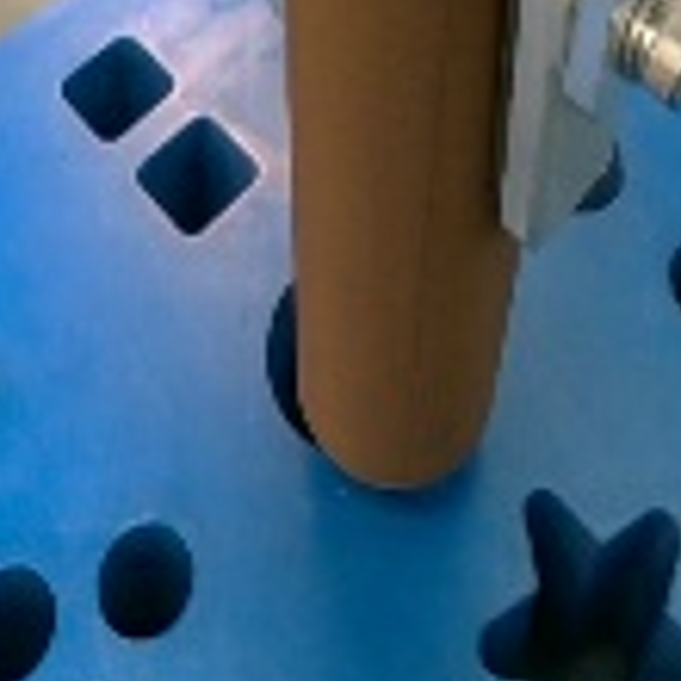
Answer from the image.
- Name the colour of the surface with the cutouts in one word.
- Blue
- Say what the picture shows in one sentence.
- A brown cylindrical object is positioned over a blue board with differently shaped holes cut into it.
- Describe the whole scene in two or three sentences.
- A brown cylinder with a smooth side is held above a blue board, with a grey metallic part against its right side. The board has dark cutouts in several shapes, including two rounded diamonds at the upper left, round holes at the lower left and a star at the lower right. The cylinder partly covers another dark hole behind it.
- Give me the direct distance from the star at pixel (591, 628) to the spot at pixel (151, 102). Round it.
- 15 cm
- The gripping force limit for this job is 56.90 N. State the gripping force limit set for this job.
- 56.90 N
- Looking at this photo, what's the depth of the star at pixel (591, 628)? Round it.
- 22 cm
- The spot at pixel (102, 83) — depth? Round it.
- 26 cm
